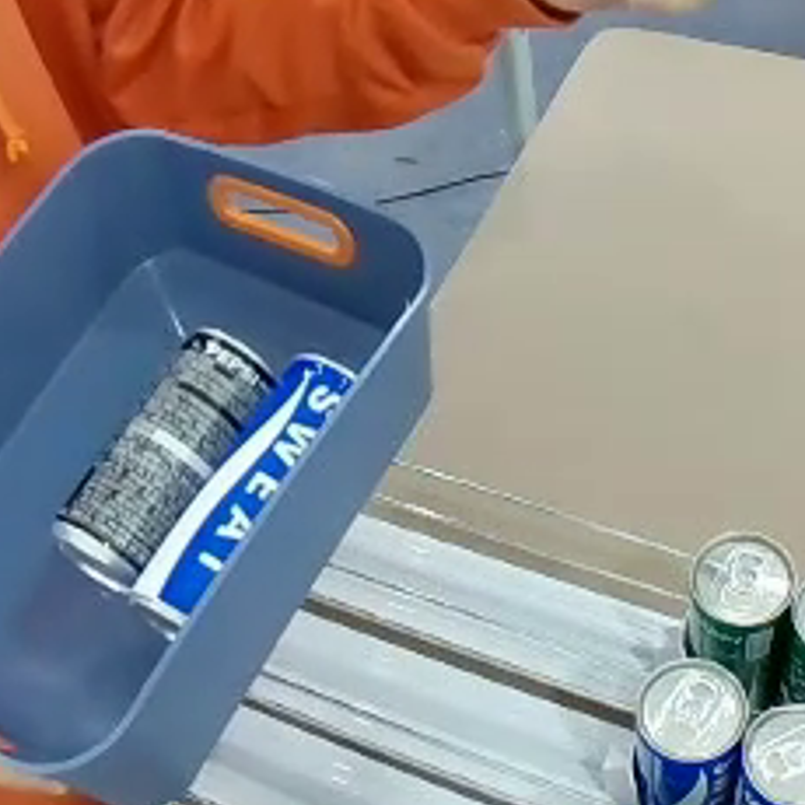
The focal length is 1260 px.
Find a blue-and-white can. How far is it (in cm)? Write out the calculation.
Pixel: (691, 712)
Opposite edges: (637, 740), (741, 754)
Size in the image = sqrt((741 - 637)^2 + (754 - 740)^2) = 105 px
Actual size ≈ 4.8 cm
Depth = focal length * actual size / size in the image = 1260 * 4.8 / 105 = 57.6 cm
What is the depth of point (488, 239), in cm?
93.4
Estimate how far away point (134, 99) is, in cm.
67.8
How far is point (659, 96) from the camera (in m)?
1.015
